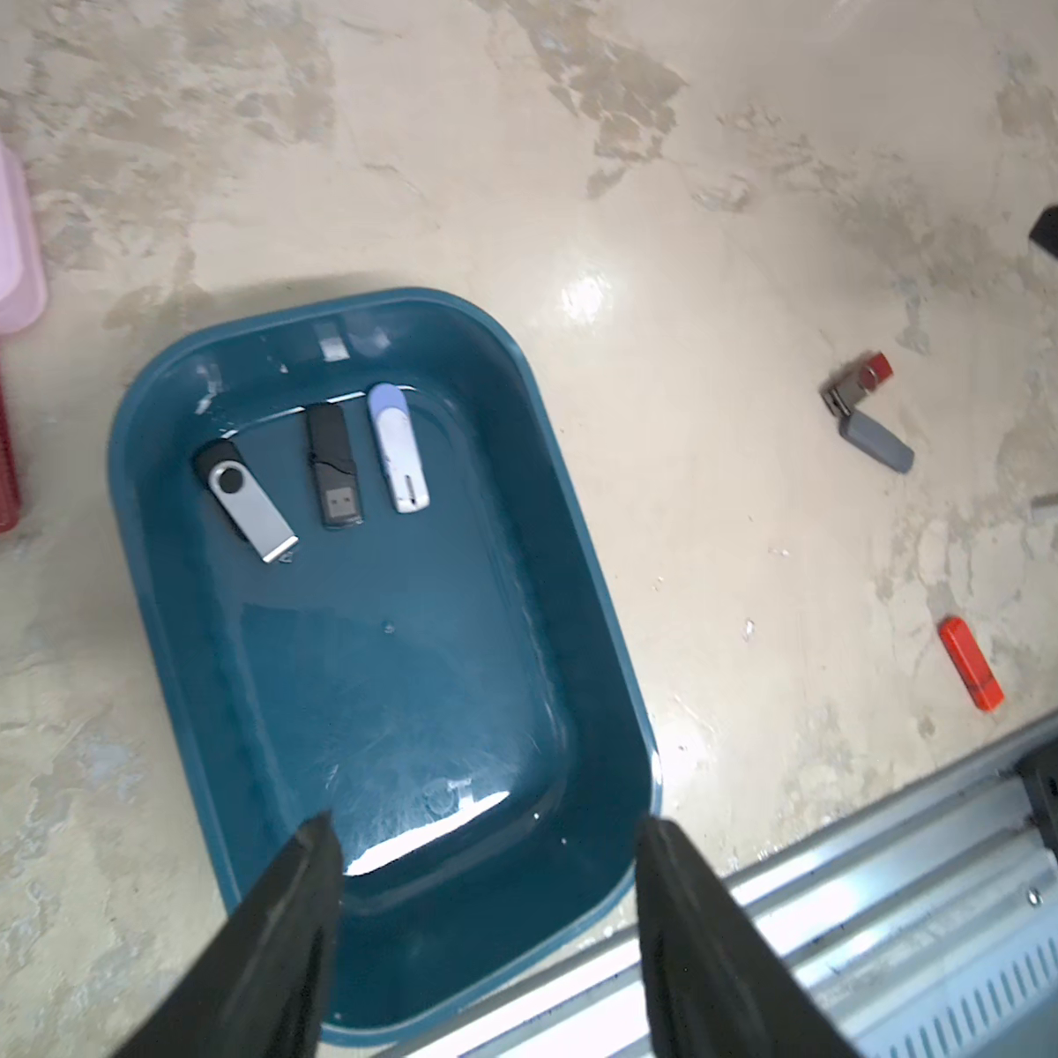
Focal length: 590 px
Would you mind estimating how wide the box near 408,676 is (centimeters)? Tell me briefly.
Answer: The real width of the box near 408,676 is roughly 17 centimeters.
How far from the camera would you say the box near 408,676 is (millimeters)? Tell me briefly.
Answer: From where the picture was taken, the box near 408,676 is about 277 millimeters away.
